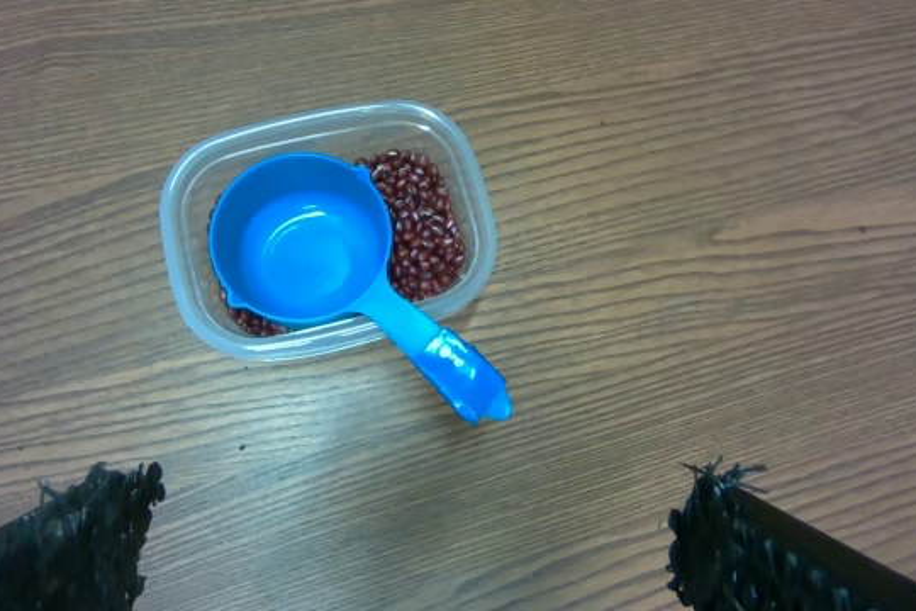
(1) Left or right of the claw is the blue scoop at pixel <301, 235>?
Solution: The blue scoop at pixel <301, 235>? left.
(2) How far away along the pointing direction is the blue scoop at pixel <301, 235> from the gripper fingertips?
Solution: 0.222 meters along the approach axis.
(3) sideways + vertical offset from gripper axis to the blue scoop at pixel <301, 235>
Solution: It's 0.068 meters to the left and 0.022 meters down in the gripper's frame.
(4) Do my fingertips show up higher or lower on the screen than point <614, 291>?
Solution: In the picture, the fingertips appear lower than point <614, 291>.
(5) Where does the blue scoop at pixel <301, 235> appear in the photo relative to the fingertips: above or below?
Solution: In the photo, the blue scoop at pixel <301, 235> is above the fingertips.
